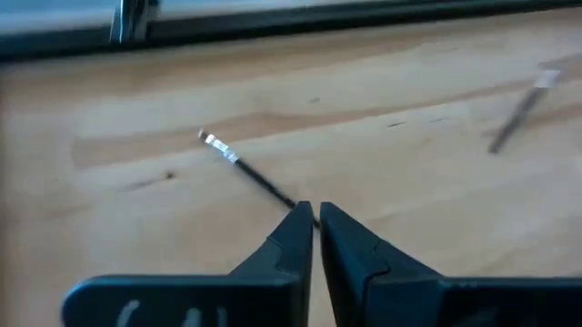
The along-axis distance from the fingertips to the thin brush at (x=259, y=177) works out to 0.123 m.
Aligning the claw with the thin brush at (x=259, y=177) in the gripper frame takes 0.038 m left and 0.034 m down.
